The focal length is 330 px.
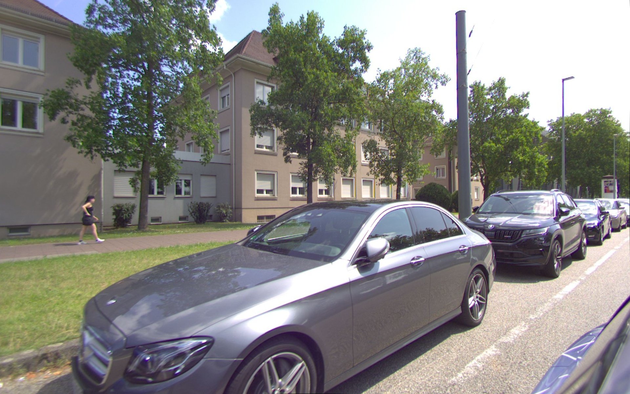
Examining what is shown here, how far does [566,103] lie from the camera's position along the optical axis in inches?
803

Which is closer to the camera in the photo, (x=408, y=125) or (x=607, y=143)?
(x=408, y=125)

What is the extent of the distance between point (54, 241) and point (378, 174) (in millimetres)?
24982

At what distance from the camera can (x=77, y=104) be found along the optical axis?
16.8 metres

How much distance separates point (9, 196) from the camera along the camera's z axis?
593 inches

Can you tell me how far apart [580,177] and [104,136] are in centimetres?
7543

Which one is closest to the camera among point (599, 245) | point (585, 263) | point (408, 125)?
point (585, 263)

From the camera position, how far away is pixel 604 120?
61.1 metres

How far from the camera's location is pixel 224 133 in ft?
90.2

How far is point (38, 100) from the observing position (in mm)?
15946

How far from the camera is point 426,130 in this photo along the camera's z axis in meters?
26.8

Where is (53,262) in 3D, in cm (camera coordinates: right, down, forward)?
(-558, 146, 708)

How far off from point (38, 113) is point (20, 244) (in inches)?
337

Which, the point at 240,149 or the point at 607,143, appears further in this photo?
the point at 607,143

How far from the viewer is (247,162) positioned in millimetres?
25292

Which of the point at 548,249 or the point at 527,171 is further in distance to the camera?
the point at 527,171

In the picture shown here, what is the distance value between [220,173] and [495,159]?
99.8ft

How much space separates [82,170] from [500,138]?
40672 millimetres

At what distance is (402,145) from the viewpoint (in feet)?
88.7

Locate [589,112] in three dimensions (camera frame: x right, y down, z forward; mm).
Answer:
(52392, -14546, 61151)

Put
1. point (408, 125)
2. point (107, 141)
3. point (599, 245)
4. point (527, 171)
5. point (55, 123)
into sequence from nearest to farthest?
point (599, 245), point (107, 141), point (55, 123), point (408, 125), point (527, 171)

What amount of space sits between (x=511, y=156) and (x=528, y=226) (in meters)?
37.3

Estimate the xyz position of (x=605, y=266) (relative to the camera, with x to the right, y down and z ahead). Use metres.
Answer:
(6.31, 1.50, 6.98)
